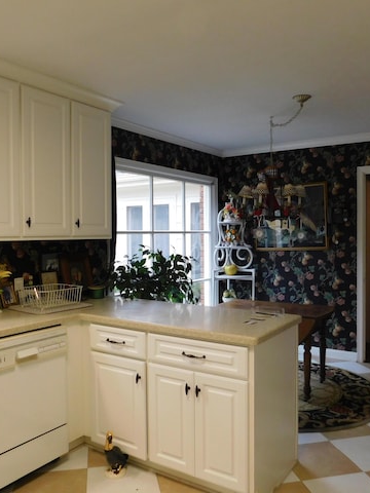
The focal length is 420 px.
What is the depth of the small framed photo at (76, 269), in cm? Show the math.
Endpoints: (85, 256), (85, 288)
Actual span ≈ 25.9 cm
Span in the image = 288 − 256 = 32 px
Distance from the camera = focal length × actual span / span in the image = 420 × 25.9 / 32 = 339.9 cm
